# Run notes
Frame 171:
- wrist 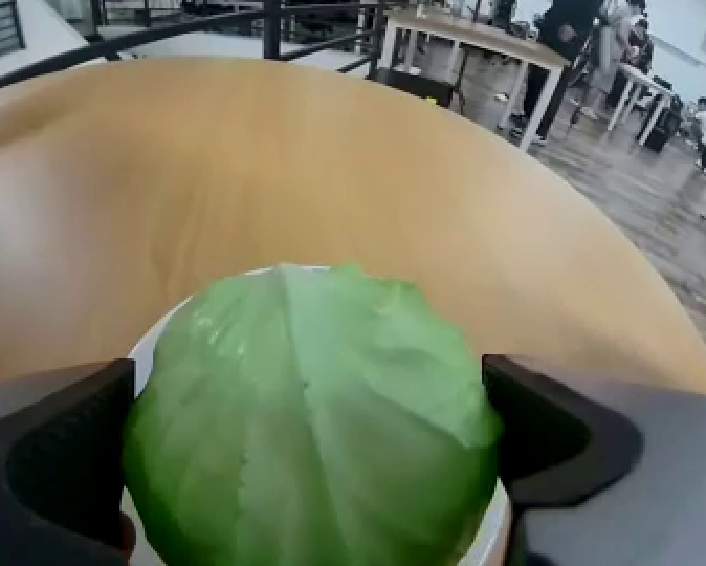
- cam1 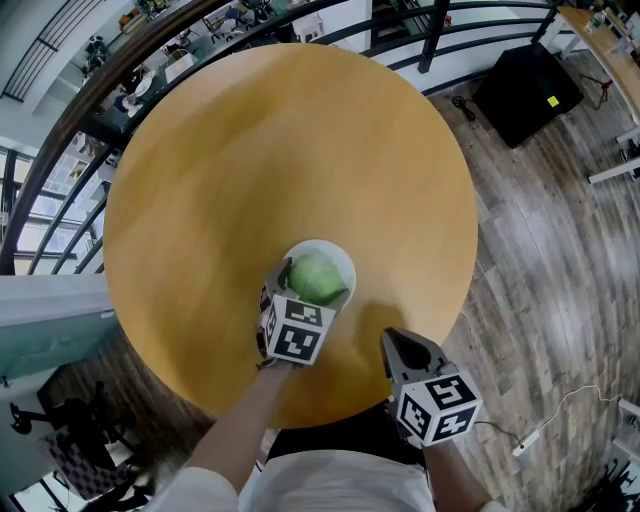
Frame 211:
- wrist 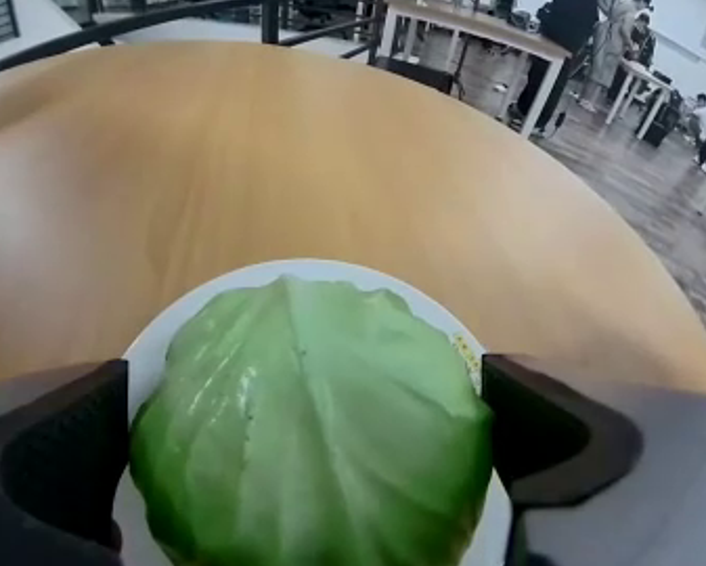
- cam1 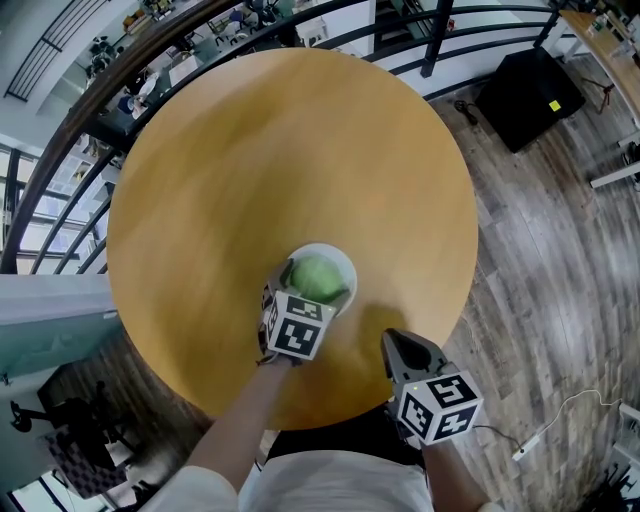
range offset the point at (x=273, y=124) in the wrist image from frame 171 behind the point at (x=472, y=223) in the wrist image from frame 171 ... 4.9 cm.
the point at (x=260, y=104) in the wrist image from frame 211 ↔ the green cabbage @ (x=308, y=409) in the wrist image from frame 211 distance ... 27.2 cm.
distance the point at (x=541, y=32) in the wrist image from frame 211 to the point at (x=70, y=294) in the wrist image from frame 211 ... 254.4 cm.
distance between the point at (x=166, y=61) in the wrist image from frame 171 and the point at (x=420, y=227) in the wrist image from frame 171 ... 48.6 cm.
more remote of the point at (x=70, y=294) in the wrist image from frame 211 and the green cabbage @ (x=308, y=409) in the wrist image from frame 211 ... The point at (x=70, y=294) in the wrist image from frame 211.
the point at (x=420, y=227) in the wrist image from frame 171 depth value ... 20.4 cm.
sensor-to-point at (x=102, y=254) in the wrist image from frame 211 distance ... 13.2 cm.
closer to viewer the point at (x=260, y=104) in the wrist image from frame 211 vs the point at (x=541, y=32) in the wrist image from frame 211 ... The point at (x=260, y=104) in the wrist image from frame 211.
